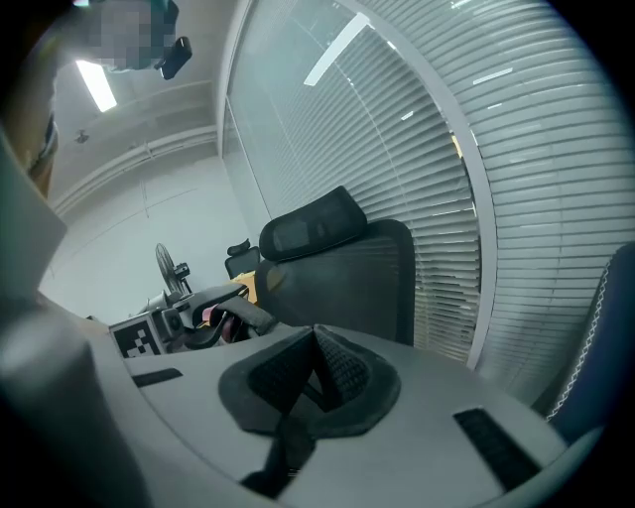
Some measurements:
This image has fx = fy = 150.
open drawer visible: No.
